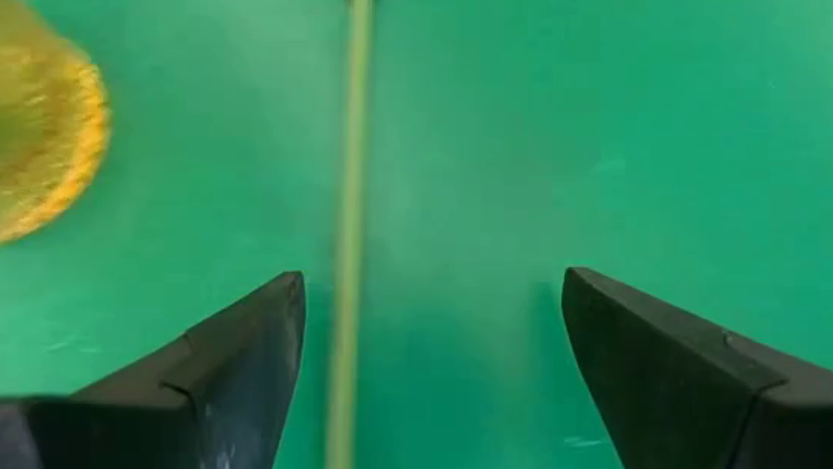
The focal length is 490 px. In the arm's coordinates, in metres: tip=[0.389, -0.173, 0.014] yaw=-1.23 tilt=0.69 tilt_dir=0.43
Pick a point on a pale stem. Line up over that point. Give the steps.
Pale stem: pixel (348, 231)
Where the gripper would land: (428, 303)
Error right in the picture ≈ -0.020 m
Error up in the picture ≈ 0.018 m
Picture right, in the arm's axes = (cos(yaw), sin(yaw)) = (cos(-1.23), sin(-1.23)) = (0.334, -0.942)
Picture up, in the arm's axes = (-sin(yaw), cos(yaw)) = (0.942, 0.334)
Move = error right * picture right + error up * picture up = -0.020 * (0.334, -0.942) + 0.018 * (0.942, 0.334) = (0.010, 0.025) m
Goal = tip + move = (0.389, -0.173) + (0.010, 0.025) = (0.399, -0.148) m
Length of the move = sqrt(0.010^2 + 0.025^2) = 0.027 m
Lined up before moving (within 0.02 m)? 0.027 >= 0.02, so no
